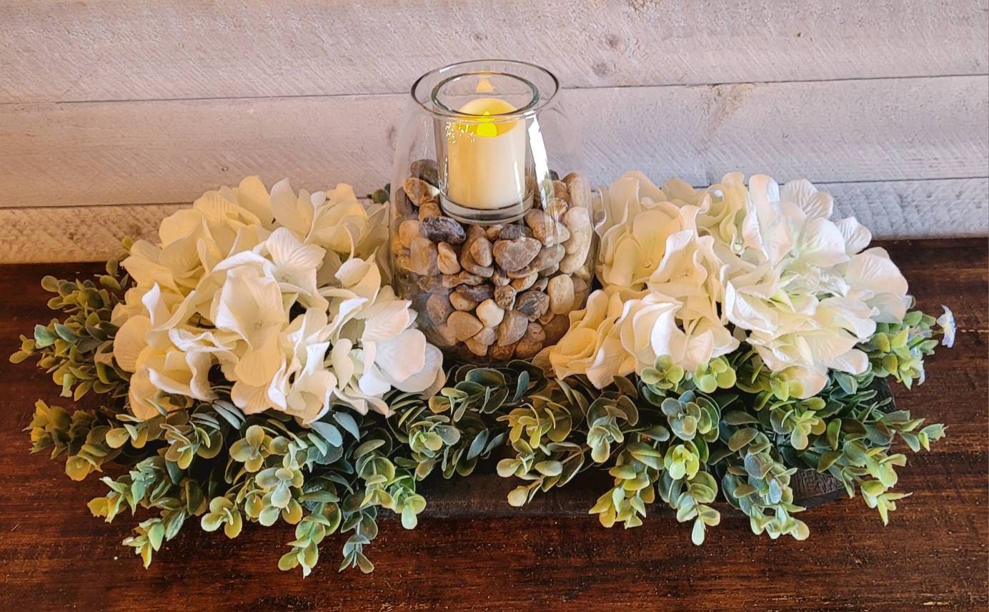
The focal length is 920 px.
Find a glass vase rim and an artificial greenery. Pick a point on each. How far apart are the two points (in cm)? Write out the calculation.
Glass vase rim: at (470, 118), depth ≈ 52.8 cm
Artificial greenery: at (468, 428), depth ≈ 57.3 cm
Gap in the image plane ≈ 18.4 cm
Depth gap = 57.3 - 52.8 = 4.5 cm
Total distance = √(gap in the image plane² + depth gap²) = √(18.4² + 4.5²) = 18.9 cm
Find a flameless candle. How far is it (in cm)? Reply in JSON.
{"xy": [486, 156], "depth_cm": 54.0}
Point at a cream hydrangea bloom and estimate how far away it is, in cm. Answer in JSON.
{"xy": [267, 305], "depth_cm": 54.4}
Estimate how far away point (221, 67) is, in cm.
70.5
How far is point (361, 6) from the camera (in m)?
0.679
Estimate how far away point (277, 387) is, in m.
0.521
